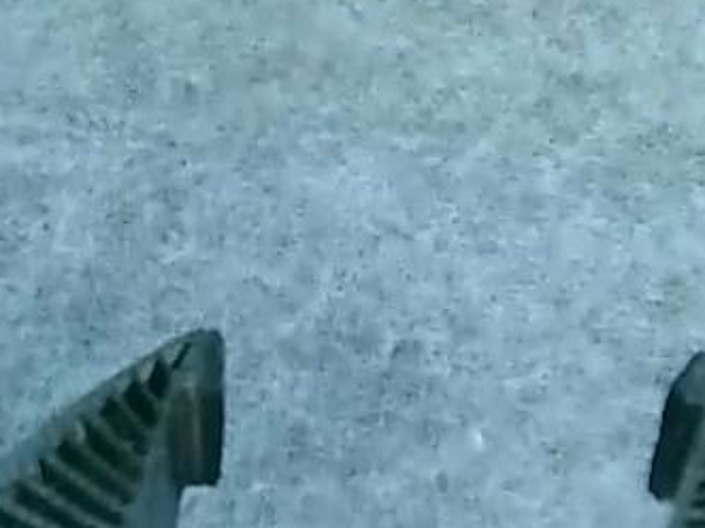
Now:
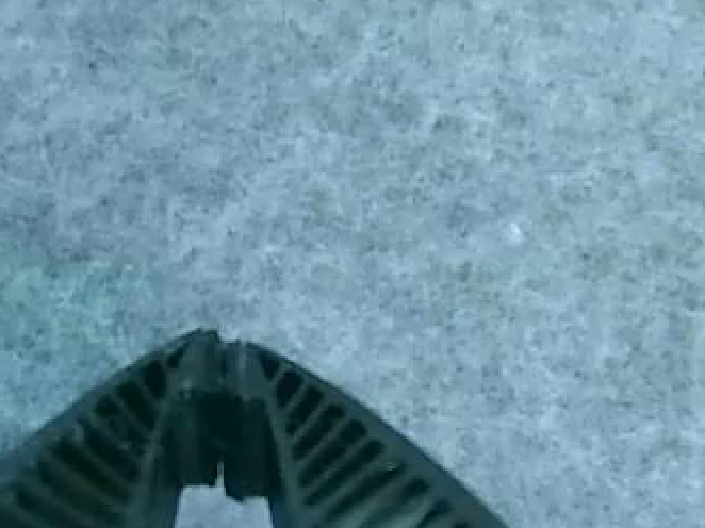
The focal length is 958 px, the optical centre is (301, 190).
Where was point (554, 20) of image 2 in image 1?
[488, 238]
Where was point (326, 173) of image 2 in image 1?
[304, 406]
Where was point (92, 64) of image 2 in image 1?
[86, 340]
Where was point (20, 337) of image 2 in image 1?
out of view
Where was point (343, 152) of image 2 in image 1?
[317, 384]
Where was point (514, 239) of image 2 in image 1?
[484, 443]
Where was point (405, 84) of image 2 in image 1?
[364, 314]
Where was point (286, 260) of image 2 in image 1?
[277, 494]
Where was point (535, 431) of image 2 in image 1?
out of view
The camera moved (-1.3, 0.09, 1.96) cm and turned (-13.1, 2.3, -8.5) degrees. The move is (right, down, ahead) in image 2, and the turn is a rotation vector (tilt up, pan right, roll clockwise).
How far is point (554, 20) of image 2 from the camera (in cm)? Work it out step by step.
Same point in image 1: (488, 238)
Lens distortion: small
Corrected for the turn = (488, 238) rotated by (13.1, -2.3, 8.5) degrees = (457, 43)
Shift in x = 457 − 554 = -97 px
Pixels from centre = 457 − 301 = 156 px
Depth = (focal length × move right − pixels from centre × move ahead) ÷ shift = (958 × (-1.3) − 156 × 1.96) ÷ (-97) = (-1245.4 − 305.76) ÷ (-97) = -1551.16 ÷ (-97) = 16.0 cm
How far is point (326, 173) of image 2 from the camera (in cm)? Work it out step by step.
Same point in image 1: (304, 406)
Lens distortion: small
Corrected for the turn = (304, 406) rotated by (13.1, -2.3, 8.5) degrees = (251, 180)
Shift in x = 251 − 326 = -75 px
Pixels from centre = 251 − 301 = -50 px
Depth = (focal length × move right − pixels from centre × move ahead) ÷ shift = (958 × (-1.3) − (-50) × 1.96) ÷ (-75) = (-1245.4 − (-98)) ÷ (-75) = -1147.4 ÷ (-75) = 15.3 cm
